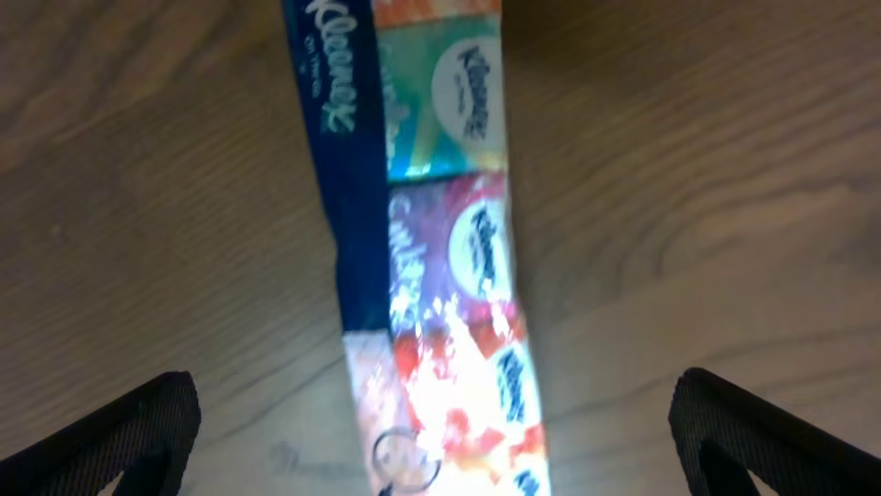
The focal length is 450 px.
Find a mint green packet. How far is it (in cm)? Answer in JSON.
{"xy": [438, 55], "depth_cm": 14.3}
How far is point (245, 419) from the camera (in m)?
0.23
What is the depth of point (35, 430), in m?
0.23
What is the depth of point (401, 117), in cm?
14.6
